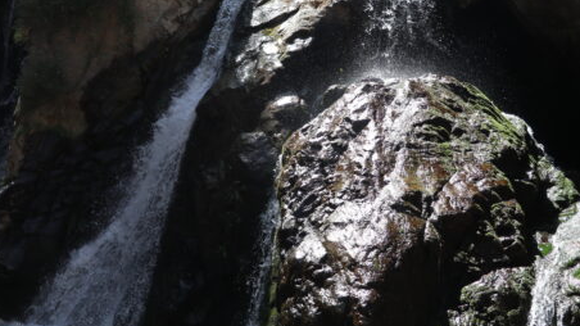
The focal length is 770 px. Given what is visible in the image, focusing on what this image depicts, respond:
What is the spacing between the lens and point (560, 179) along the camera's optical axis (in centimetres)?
1041

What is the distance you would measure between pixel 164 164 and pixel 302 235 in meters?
4.93

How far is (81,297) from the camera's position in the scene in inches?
500

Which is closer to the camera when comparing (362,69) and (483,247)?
(483,247)

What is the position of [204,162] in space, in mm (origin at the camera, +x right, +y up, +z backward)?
(-1361, 12, -12279)

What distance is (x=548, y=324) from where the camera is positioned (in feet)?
26.4

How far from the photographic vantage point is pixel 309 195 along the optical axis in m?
9.64

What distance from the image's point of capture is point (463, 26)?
14.2 metres

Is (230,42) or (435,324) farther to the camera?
(230,42)

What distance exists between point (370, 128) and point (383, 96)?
2.23ft

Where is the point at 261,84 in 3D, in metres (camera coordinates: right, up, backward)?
(-0.47, 1.29, -12.56)

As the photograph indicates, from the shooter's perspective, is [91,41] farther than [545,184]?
Yes

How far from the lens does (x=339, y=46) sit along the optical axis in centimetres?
1340

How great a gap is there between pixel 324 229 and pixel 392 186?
94cm

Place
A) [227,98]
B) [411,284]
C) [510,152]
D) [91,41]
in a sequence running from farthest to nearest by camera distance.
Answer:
[91,41], [227,98], [510,152], [411,284]

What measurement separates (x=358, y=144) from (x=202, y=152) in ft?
11.4

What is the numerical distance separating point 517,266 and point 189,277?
5196 mm

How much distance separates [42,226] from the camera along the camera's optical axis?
13671mm

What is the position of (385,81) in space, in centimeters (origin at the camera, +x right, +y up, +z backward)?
(136, 117, -1099)

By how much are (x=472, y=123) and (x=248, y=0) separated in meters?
6.63

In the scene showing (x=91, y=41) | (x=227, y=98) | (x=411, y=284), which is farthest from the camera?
(x=91, y=41)

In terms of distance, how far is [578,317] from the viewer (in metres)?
7.92

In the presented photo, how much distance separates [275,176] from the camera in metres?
11.2
